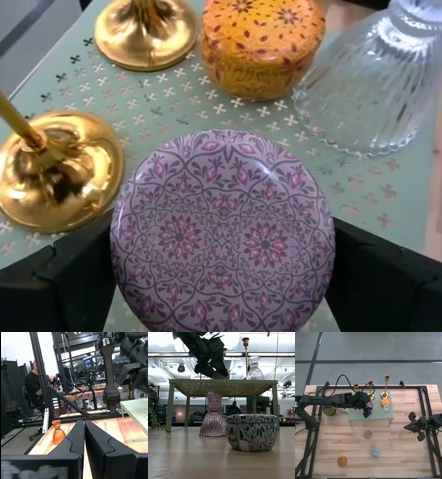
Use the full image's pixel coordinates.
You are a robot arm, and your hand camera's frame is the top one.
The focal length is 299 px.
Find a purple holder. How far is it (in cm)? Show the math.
Location: (224, 230)
Opposite edges: (110, 231), (334, 231)
Size in pixels = 334 - 110 = 224 px
True size ≈ 6.1 cm
Depth = focal length × true size / size in pixels = 299 × 6.1 / 224 = 8.1 cm
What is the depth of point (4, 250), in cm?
13.6
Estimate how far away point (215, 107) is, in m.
0.166
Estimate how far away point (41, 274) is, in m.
0.061
